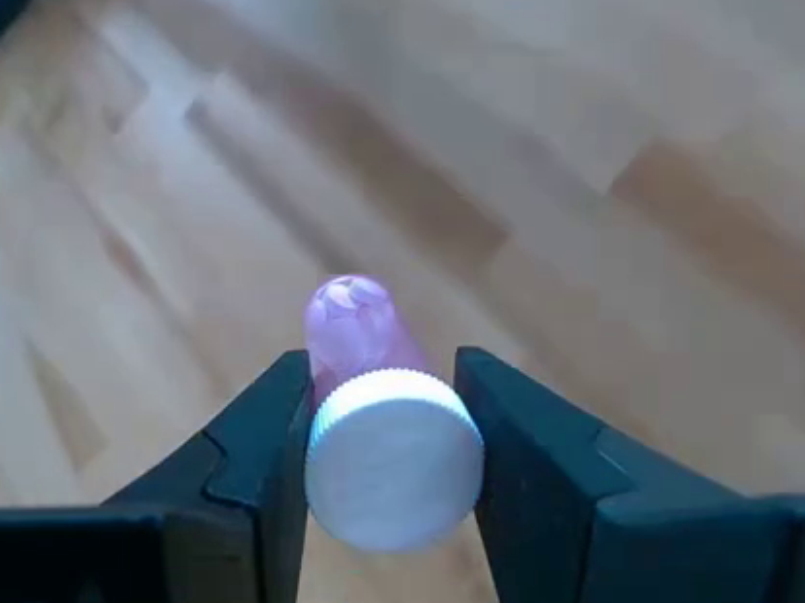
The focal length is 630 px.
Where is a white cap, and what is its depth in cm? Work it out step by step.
Position in the image: (397, 454)
Edges: (394, 370), (394, 551)
Size in pixels = 551 − 370 = 181 px
Physical size ≈ 2.6 cm
Distance = focal length × physical size ÷ size in pixels = 630 × 2.6 ÷ 181 = 9.0 cm
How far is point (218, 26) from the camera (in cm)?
44.8
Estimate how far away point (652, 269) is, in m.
0.303
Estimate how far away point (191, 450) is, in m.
0.070
